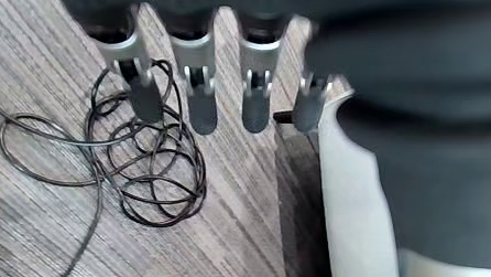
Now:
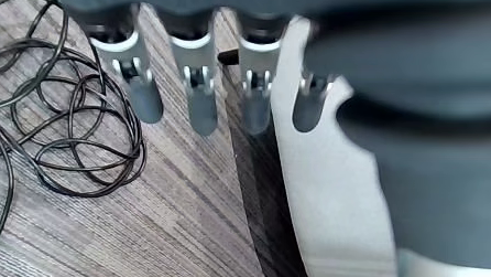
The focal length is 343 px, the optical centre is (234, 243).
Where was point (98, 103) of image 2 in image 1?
[174, 147]
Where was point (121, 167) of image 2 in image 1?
[185, 203]
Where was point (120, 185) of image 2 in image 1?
[182, 219]
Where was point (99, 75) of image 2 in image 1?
[179, 124]
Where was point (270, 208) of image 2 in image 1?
[305, 254]
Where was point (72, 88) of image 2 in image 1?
[155, 133]
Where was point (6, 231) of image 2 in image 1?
[87, 249]
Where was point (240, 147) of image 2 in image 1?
[284, 195]
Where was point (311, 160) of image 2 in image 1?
[356, 214]
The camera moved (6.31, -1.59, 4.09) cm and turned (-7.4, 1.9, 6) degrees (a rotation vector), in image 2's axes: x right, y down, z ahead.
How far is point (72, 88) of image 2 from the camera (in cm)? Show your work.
Match in image 1: (155, 133)
Lens distortion: small
Without the rotation = (155, 133) rotated by (7.4, -1.9, -6) degrees = (124, 91)
Shift in x = 124 - 72 = 52 px
Pixels from centre = 124 - 234 = -110 px
Depth = (focal length · move right - pixels from centre · move ahead) / shift = (343 · 6.31 - (-110) · 4.09) / 52 = (2164.33 - (-449.9)) / 52 = 2614.23 / 52 = 50.3 cm
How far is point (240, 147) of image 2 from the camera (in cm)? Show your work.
Match in image 1: (284, 195)
Lens distortion: small
Without the rotation = (284, 195) rotated by (7.4, -1.9, -6) degrees = (266, 145)
Shift in x = 266 - 240 = 26 px
Pixels from centre = 266 - 234 = 32 px
Depth = (focal length · move right - pixels from centre · move ahead) / shift = (343 · 6.31 - 32 · 4.09) / 26 = (2164.33 - 130.88) / 26 = 2033.45 / 26 = 78.2 cm
